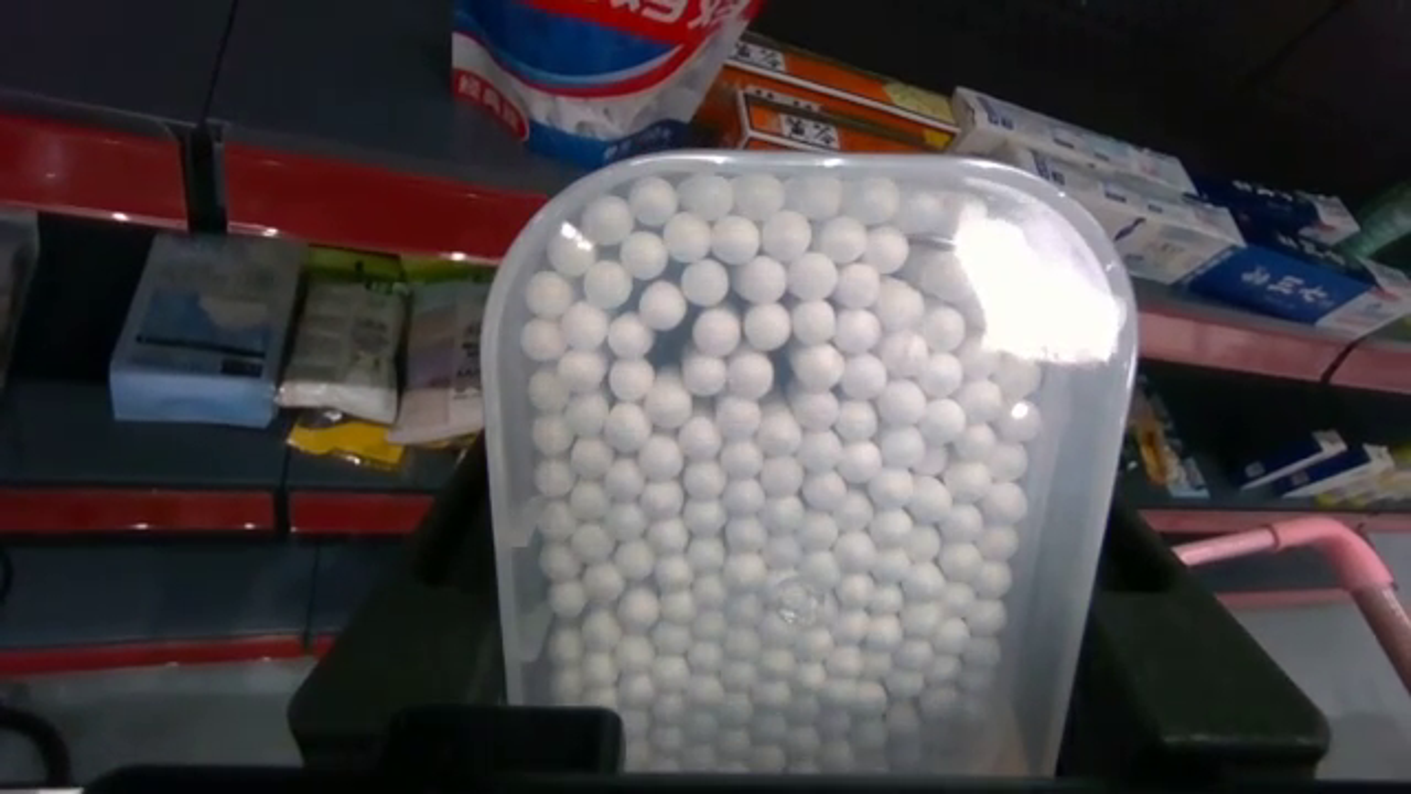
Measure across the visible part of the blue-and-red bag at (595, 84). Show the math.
Real span ≈ 13.3 cm
Endpoints: (453, 84), (711, 84)
Span in pixels = 711 − 453 = 258 px
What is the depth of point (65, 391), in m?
0.632
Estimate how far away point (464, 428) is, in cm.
68.7
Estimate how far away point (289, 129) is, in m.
0.331
